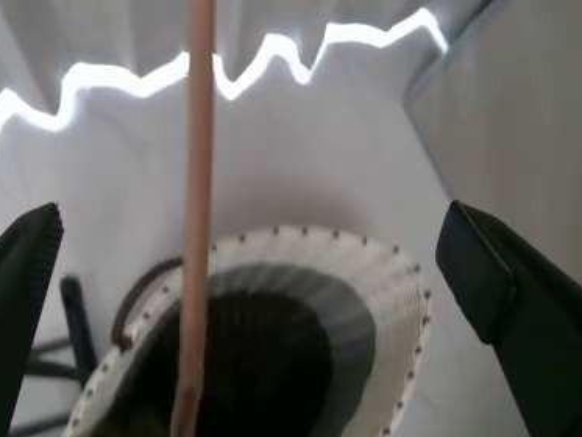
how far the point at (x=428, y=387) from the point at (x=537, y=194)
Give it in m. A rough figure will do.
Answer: They're about 0.44 m apart.
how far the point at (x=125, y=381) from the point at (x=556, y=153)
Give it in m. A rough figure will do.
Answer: They're about 0.85 m apart.
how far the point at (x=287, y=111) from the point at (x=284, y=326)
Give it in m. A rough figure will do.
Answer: They're about 0.54 m apart.
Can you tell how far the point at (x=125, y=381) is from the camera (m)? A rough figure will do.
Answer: Estimated at 0.65 m.
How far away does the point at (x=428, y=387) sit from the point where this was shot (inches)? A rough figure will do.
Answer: Depth: 43 in.
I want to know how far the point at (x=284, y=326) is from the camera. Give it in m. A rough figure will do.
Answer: It's 0.98 m away.
